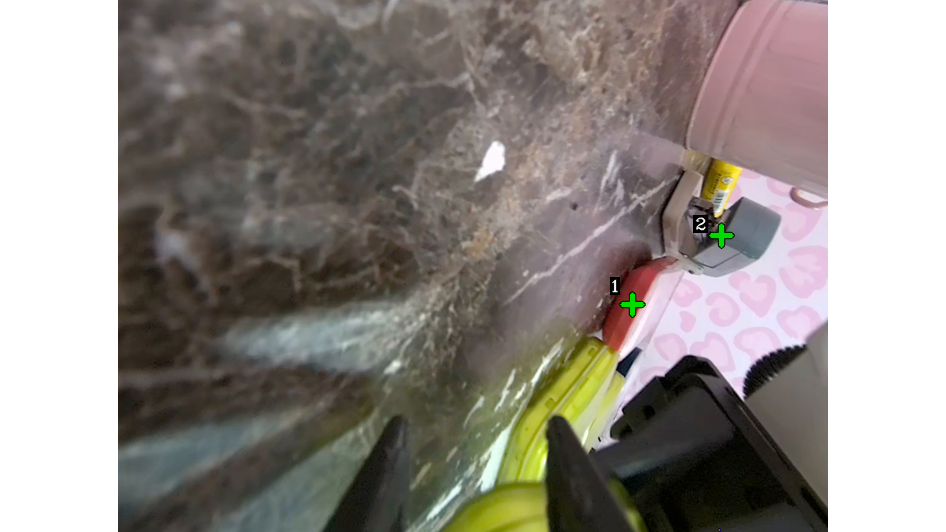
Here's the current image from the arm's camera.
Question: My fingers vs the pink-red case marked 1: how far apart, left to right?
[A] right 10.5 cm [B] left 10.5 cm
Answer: A

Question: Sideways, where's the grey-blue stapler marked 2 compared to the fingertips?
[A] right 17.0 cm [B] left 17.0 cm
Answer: A

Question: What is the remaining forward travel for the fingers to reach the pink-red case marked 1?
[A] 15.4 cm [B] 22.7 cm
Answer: A

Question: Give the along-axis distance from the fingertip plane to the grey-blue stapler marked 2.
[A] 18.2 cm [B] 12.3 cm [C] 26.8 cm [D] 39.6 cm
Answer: A

